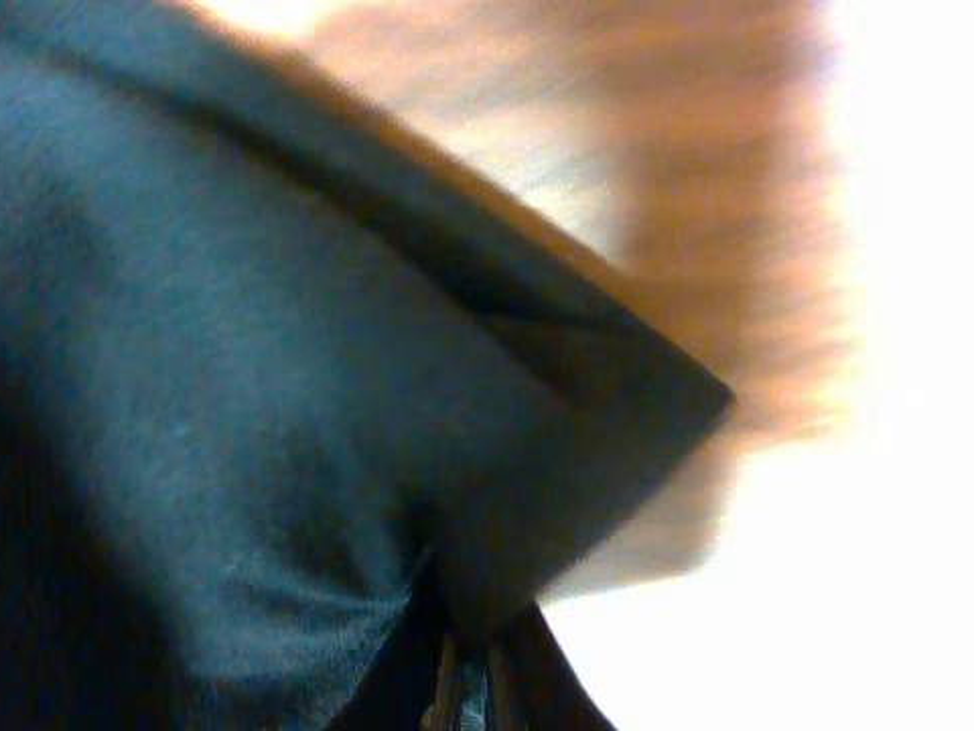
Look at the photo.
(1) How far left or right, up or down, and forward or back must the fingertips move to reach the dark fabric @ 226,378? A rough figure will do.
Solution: 3 cm left, 3 cm up and 1 cm forward.
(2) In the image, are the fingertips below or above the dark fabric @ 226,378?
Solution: Below.
